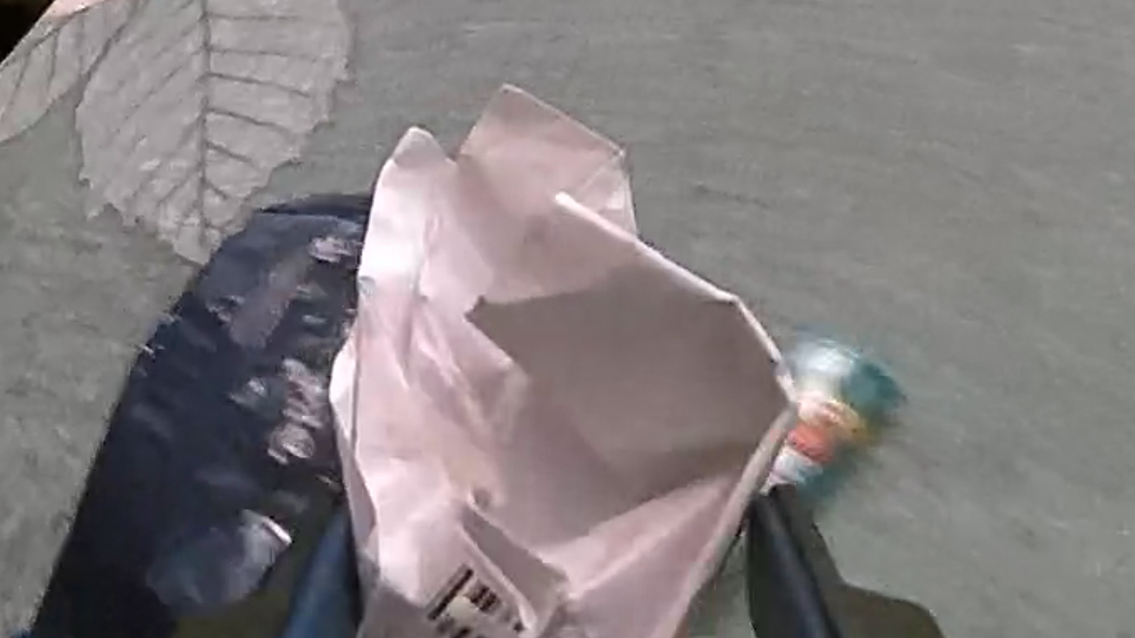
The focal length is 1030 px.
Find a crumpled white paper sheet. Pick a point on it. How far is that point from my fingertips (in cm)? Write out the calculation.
Where the fingertips would meet: at (568, 539), depth ≈ 12.9 cm
Crumpled white paper sheet: at (541, 435), depth ≈ 11.5 cm
Ahead = object depth - fingertip depth = 11.5 - 12.9 = -1.4 cm
Right of the fingertips ≈ -0.3 cm
Down from the fingertips ≈ -1.6 cm
Distance = √(ahead² + right² + down²) = √((-1.4)² + (-0.3)² + (-1.6)²) = 2.1 cm
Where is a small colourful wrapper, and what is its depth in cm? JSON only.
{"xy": [833, 410], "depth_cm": 17.7}
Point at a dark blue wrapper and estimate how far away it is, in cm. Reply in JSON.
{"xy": [224, 435], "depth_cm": 18.3}
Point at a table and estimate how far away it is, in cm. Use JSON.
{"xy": [1059, 151], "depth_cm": 22.3}
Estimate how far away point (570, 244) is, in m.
0.119
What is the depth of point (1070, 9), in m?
0.256
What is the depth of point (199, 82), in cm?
29.6
